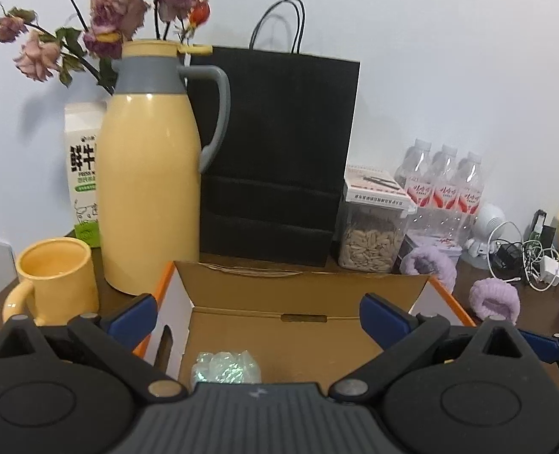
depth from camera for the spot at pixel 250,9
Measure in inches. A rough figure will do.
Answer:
18 inches or so.
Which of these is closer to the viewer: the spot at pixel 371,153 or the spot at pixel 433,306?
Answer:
Closer: the spot at pixel 433,306
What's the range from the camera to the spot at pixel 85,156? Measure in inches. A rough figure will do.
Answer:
I'd estimate 16 inches.
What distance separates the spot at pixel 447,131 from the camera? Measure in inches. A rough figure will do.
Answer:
21 inches, roughly.
